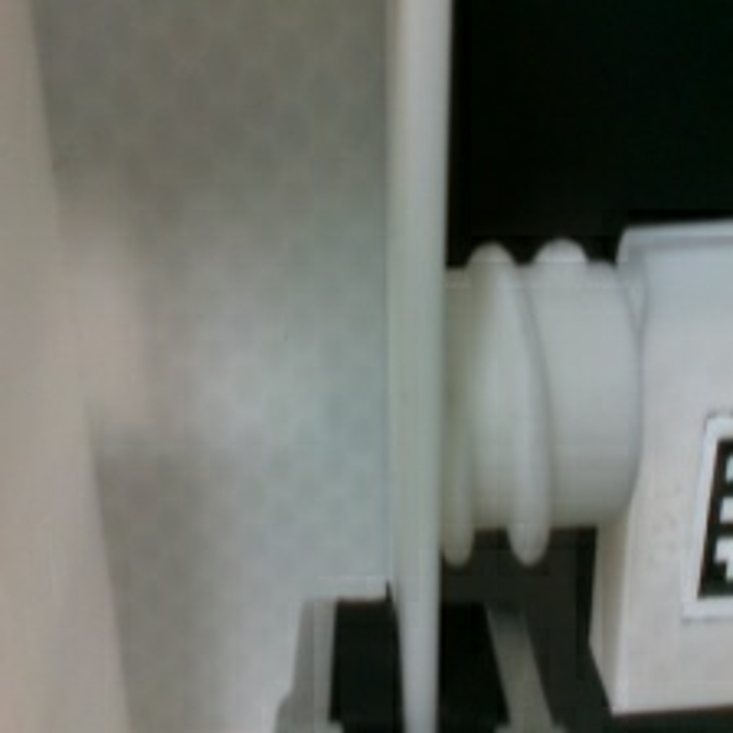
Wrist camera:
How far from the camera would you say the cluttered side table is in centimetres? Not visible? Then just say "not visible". not visible
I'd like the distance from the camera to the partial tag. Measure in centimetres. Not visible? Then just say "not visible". ~9.4 cm
